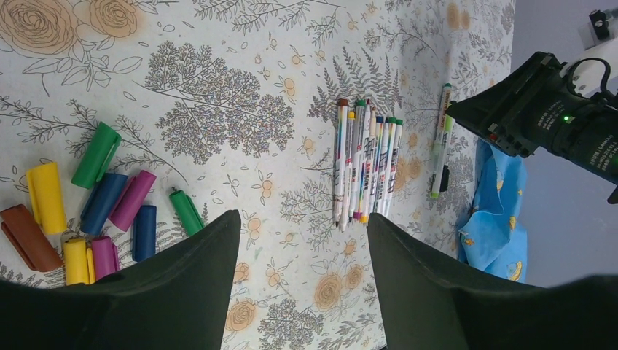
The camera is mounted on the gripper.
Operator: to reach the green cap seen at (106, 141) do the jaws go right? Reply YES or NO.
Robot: NO
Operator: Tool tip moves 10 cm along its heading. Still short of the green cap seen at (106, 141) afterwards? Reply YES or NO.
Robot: NO
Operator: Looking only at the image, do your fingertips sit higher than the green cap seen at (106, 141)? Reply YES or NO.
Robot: NO
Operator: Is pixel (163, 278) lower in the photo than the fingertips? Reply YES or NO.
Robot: YES
